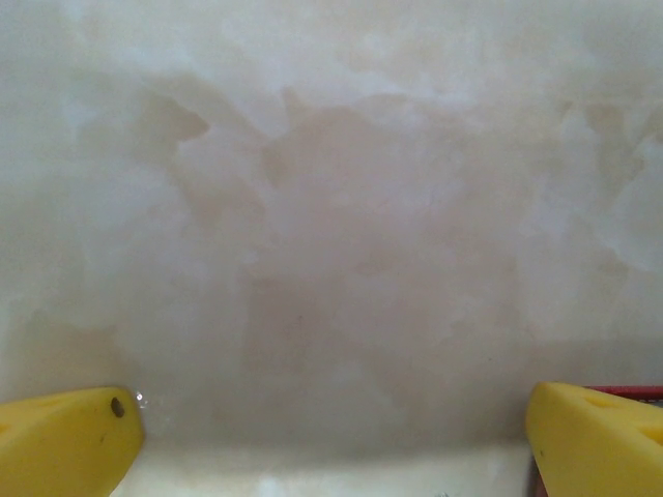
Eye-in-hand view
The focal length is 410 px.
what depth is point (x=307, y=384) at
=> about 8.6 cm
what depth is point (x=141, y=330) at
=> about 7.9 cm
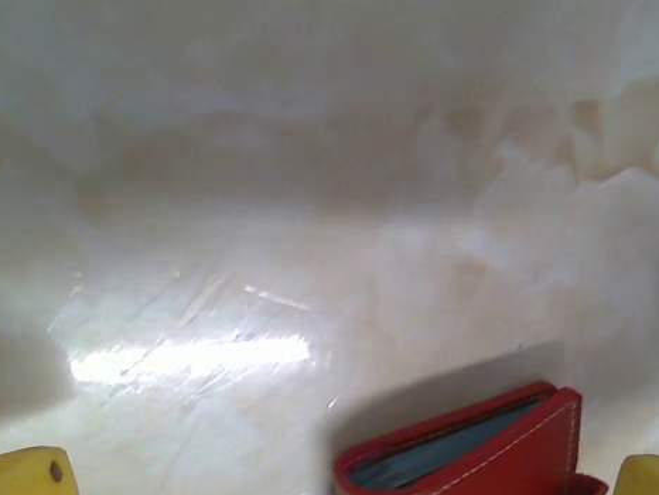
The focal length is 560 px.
what depth is point (x=498, y=81) at
=> about 12.4 cm
what depth is point (x=256, y=318) at
=> about 11.8 cm
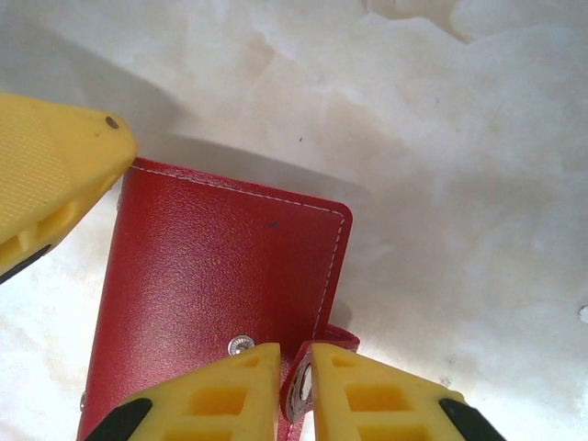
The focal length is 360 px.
what depth is point (x=93, y=17) at
=> about 12.4 cm
what depth is point (x=292, y=129) at
=> about 12.5 cm
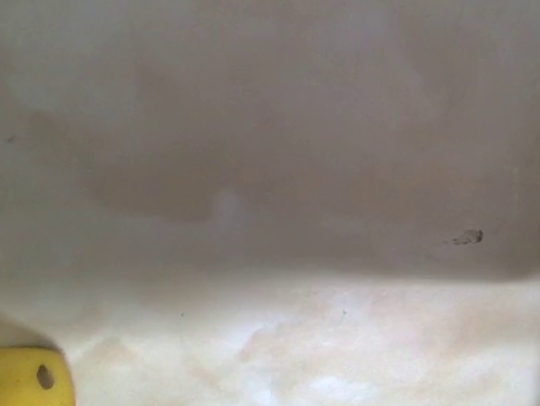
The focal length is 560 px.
what depth is point (x=126, y=193) at
=> about 8.2 cm
what depth is point (x=392, y=346) at
=> about 10.7 cm
